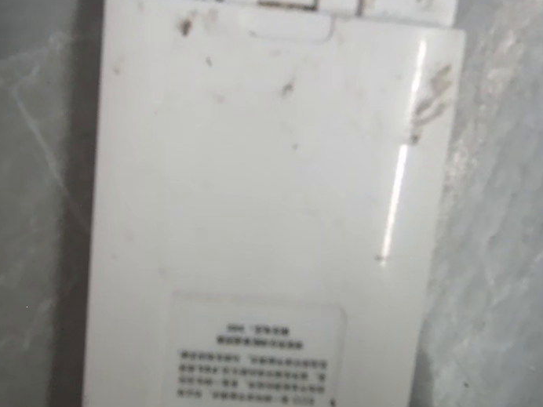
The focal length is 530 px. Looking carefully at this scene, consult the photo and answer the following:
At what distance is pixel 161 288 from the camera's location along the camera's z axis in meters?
0.085

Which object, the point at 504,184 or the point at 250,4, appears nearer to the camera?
the point at 250,4

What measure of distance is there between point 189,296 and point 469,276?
0.056 m

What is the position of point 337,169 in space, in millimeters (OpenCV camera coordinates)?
(10, -5, 83)

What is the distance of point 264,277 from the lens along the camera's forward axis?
0.086 metres

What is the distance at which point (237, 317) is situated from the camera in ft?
0.284

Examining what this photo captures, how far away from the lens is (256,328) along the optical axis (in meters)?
0.087

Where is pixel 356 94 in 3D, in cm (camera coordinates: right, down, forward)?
(1.2, -1.6, 8.1)

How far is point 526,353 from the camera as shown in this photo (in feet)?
0.365

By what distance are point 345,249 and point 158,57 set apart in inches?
1.58

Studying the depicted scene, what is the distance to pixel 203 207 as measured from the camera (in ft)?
0.270

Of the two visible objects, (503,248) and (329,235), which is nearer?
(329,235)

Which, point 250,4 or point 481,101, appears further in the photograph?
point 481,101

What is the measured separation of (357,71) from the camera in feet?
0.262

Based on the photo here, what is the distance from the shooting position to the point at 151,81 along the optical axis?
7.7cm

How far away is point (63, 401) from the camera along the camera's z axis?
0.342 feet

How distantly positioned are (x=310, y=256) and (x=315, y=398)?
0.90 inches

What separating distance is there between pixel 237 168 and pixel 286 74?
0.015 m

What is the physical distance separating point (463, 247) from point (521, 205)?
0.013 m

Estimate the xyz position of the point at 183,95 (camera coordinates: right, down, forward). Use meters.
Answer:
(-0.014, -0.015, 0.078)
